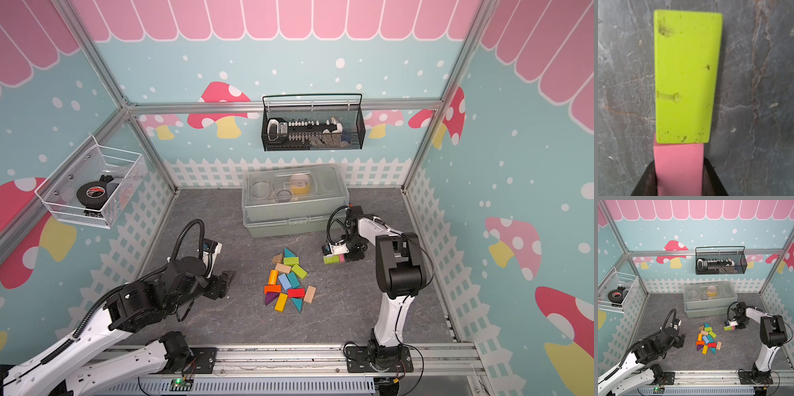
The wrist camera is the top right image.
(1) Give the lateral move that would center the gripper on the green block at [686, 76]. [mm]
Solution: 3mm right, more or less.
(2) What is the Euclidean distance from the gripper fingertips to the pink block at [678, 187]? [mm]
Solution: 11mm, roughly.
